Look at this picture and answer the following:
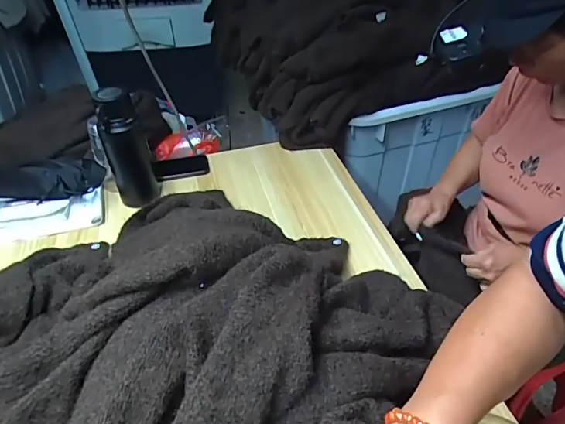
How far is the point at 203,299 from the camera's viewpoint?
507mm

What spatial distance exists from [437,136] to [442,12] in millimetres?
372

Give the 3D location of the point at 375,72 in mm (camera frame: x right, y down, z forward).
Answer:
(232, -348, 1076)

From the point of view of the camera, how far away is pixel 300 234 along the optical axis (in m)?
0.818

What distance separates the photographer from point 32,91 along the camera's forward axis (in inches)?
78.55

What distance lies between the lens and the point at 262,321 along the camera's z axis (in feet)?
1.582

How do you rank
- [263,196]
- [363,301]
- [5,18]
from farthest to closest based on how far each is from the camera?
[5,18]
[263,196]
[363,301]

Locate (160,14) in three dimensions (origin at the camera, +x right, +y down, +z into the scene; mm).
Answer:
(-492, -798, 1742)

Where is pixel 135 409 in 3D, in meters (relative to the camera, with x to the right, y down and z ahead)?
(-0.140, 0.189, 0.413)

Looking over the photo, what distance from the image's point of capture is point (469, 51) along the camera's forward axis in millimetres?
576

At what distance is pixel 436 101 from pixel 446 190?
1.184ft

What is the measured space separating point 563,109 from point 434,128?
562 mm

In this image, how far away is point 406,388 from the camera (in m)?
0.510

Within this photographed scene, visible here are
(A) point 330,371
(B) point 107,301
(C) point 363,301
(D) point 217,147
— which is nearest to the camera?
(A) point 330,371

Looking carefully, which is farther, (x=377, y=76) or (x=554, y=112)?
(x=377, y=76)

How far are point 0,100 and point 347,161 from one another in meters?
1.443

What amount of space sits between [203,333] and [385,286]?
0.335 metres

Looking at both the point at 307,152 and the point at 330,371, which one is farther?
the point at 307,152

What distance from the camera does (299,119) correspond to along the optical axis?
1067 millimetres

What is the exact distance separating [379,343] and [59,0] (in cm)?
190.4

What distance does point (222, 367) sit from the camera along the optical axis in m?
0.436

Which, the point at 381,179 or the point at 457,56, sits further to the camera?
the point at 381,179

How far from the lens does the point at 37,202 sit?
0.885 meters
